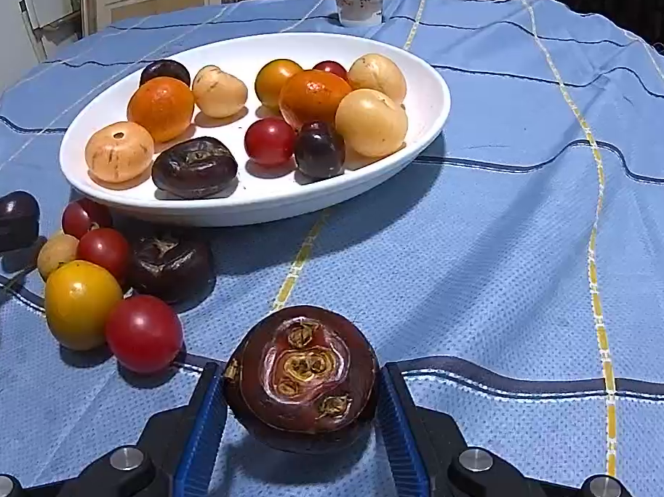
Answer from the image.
Q1. If the robot picked up the dark brown fruit near (x=302, y=375) and carried it to the white plate near (x=262, y=198), would that object end up farther from the camera or closer to it than where it started?
A1. farther

Q2. Answer farther or closer: relative to the camera, which way must the yellow fruit near (x=84, y=293) move to reach the dark brown fruit near (x=302, y=375)?
A2. closer

Q3. Compared with the dark brown fruit near (x=302, y=375), which side is the yellow fruit near (x=84, y=293) on in the image, left or right?
A3. left

Q4. Which way, up or down in the image, would the white plate near (x=262, y=198) have to slide to end up at the dark brown fruit near (x=302, y=375)?
A4. down

Q5. In the picture, is the yellow fruit near (x=84, y=293) further left or further right than the white plate near (x=262, y=198)?
A5. left

Q6. To head to the white plate near (x=262, y=198), should the yellow fruit near (x=84, y=293) move down or up in the image?
A6. up

